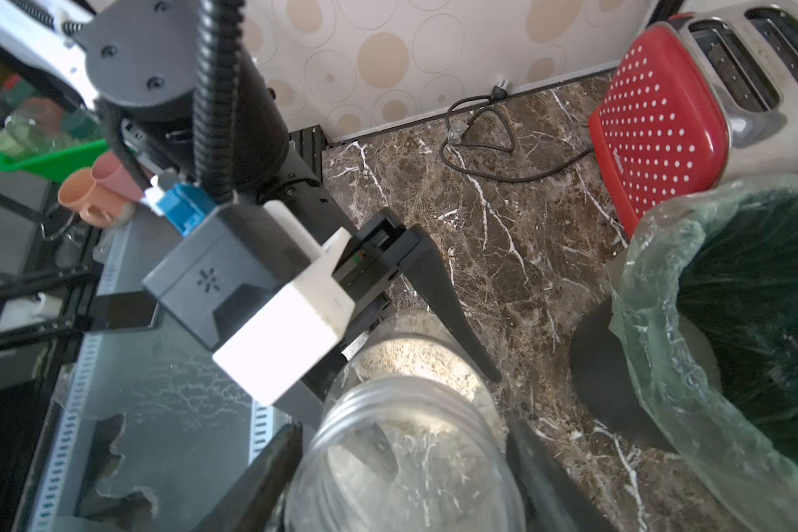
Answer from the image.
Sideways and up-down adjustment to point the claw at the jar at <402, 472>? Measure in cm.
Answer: left: 0.1 / down: 0.6
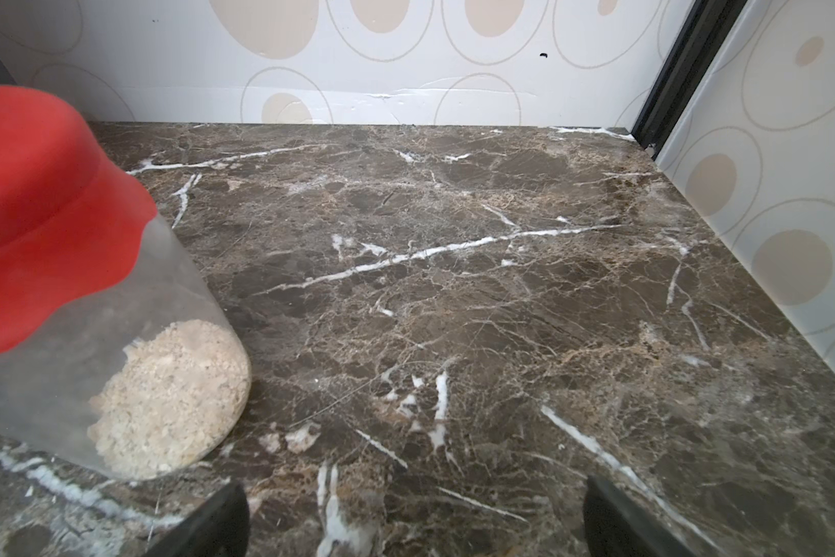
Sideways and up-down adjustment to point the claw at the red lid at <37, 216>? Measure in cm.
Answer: left: 8.3 / up: 7.0
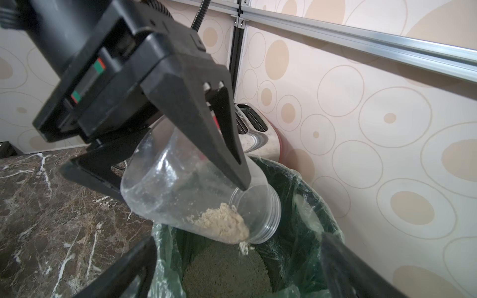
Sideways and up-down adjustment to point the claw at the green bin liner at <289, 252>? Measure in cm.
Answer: right: 8.5 / down: 18.5
